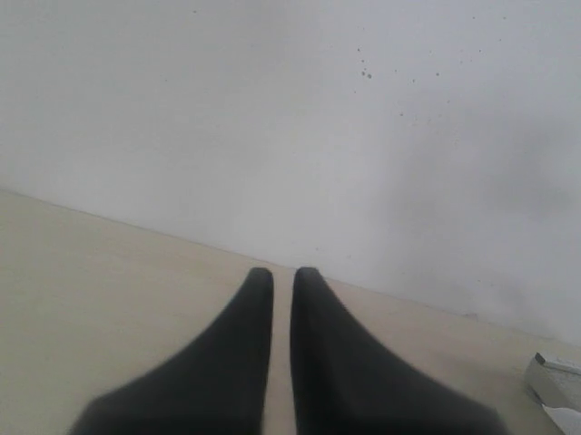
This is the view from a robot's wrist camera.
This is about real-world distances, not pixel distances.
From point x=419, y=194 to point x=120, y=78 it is 47.2 centimeters.
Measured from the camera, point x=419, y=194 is 66.6 centimeters away.
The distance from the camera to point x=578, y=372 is 56.7 centimeters.
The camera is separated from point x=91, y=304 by 49.3 centimeters.
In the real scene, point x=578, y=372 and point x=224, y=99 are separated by 59.7 centimeters, point to point.
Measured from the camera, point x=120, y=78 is 62.8 centimeters away.
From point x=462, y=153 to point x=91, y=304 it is 53.3 centimeters.
